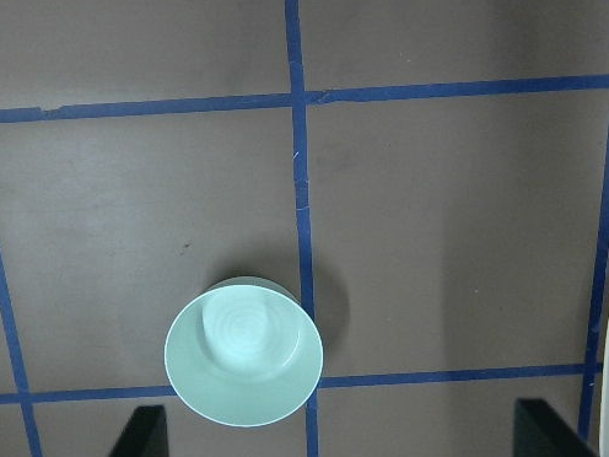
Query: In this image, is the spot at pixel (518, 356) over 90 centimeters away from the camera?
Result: no
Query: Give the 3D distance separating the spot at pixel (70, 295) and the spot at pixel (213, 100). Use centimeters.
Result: 19.8
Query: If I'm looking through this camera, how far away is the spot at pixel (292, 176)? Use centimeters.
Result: 43.4
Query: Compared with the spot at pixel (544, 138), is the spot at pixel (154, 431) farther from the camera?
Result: no
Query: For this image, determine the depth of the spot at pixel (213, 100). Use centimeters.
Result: 41.5
